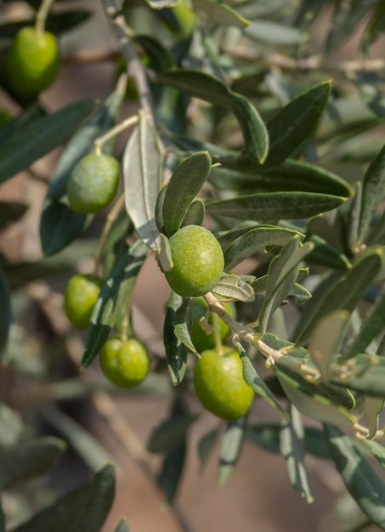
The sunlit leaf seen at (143, 180) — how wide is it in reality? (Unit: mm) A rough figure will do. Reply in plain English.
Best guess: 11 mm.
The thin stem seen at (106, 232) — how wide is it in reality? (Unit: mm) A rough figure will do. Reply in plain English.
Best guess: 2 mm.
How do the ripe green olive seen at (195, 262) and the narrow green leaf seen at (72, 153) compare in size? Which is bigger? Reply in plain English.
The narrow green leaf is bigger in reality.
The ripe green olive seen at (195, 262) to the sunlit leaf seen at (143, 180), how far? (Unit: mm) A rough figure will do. Reply in plain English.
About 56 mm.
Distance, the thin stem seen at (106, 232) to the narrow green leaf seen at (72, 153)? (Unit: mm) A rough figure will do. Reply in plain English.
roughly 39 mm
